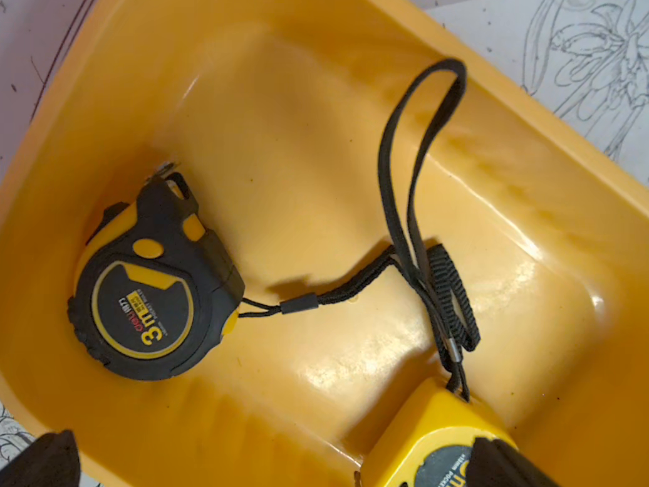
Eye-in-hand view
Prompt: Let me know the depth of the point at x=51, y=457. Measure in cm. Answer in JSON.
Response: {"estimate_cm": 8.5}

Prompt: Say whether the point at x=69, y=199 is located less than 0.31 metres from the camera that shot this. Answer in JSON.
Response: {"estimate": true}

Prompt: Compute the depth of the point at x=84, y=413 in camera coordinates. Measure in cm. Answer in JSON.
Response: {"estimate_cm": 14.6}

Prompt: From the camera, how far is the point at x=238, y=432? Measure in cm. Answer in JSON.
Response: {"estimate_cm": 19.3}

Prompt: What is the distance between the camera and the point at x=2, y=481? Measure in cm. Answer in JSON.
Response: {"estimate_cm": 7.3}

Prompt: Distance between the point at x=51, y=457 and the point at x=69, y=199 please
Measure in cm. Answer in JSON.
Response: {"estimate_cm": 9.1}

